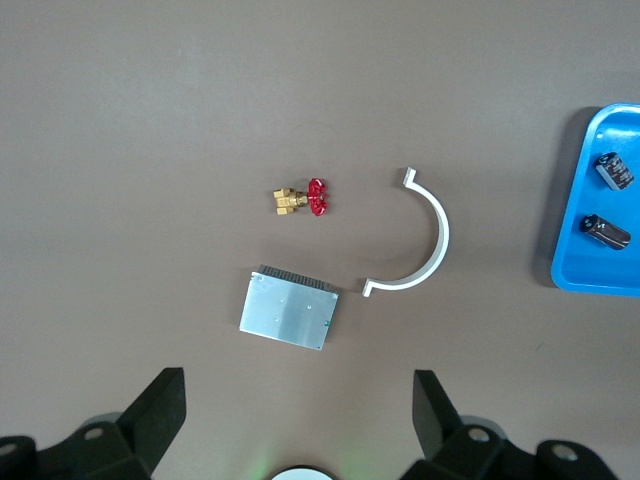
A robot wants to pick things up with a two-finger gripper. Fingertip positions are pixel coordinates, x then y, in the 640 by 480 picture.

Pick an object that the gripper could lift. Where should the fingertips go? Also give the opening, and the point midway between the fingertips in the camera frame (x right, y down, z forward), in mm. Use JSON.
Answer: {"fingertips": [[302, 196], [331, 193]], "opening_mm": 42, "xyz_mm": [-9, -70, 552]}

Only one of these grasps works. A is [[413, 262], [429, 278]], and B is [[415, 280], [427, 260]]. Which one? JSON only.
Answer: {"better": "A", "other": "finger_hits_object"}

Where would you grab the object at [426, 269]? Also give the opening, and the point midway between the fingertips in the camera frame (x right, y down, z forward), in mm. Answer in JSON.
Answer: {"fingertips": [[411, 262], [436, 273]], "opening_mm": 43, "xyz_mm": [152, 36, 585]}

